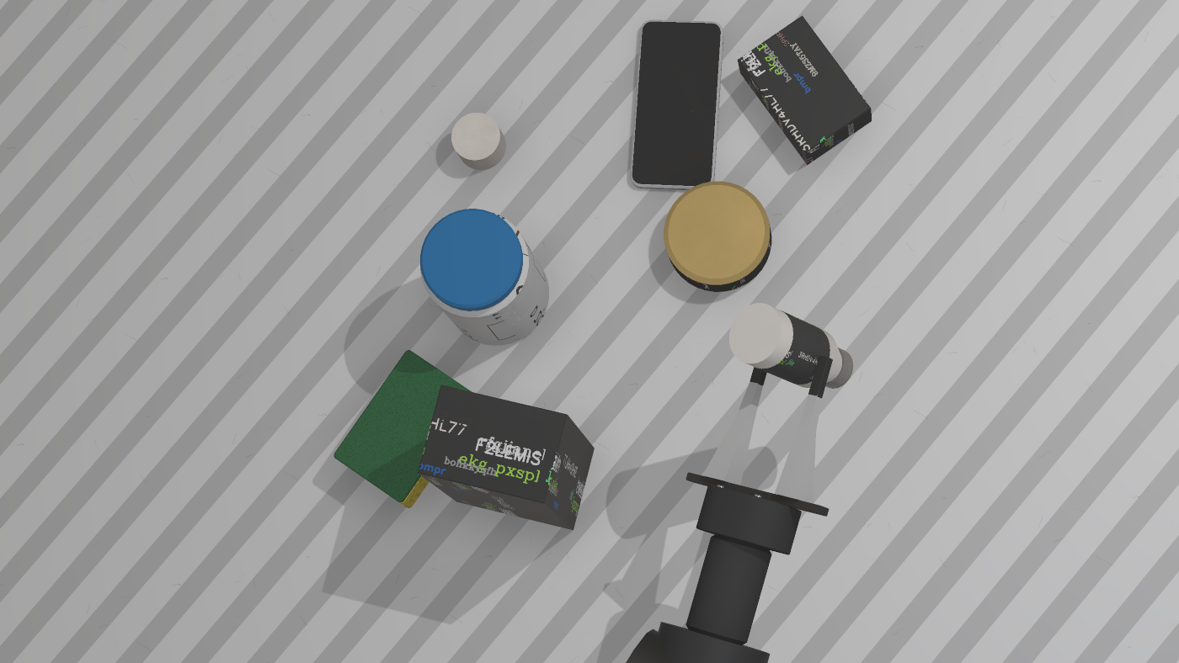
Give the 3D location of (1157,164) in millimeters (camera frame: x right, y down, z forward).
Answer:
(452, -133, 1958)

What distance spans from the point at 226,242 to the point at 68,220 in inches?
5.43

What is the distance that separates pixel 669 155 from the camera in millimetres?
2001

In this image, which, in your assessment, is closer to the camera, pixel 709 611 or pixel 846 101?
pixel 709 611

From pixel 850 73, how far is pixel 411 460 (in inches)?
18.73

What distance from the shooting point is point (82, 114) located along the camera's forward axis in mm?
2080

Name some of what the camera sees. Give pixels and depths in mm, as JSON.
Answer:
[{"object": "phone", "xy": [676, 104], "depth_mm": 2008}, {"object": "box", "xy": [804, 90], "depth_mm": 1967}]

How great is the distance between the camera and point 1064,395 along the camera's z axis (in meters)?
1.931

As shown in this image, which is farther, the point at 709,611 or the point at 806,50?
the point at 806,50

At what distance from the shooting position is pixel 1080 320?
1.941 meters

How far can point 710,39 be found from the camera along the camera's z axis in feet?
6.613

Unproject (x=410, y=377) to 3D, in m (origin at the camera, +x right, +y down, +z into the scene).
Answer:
(-0.142, 0.037, 1.957)

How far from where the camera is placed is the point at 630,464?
196.3 cm

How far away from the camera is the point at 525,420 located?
5.939 feet

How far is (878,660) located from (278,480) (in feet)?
1.651

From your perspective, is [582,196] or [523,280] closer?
[523,280]

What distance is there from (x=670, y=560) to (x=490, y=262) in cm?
28.3

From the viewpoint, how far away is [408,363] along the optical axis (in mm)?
1959
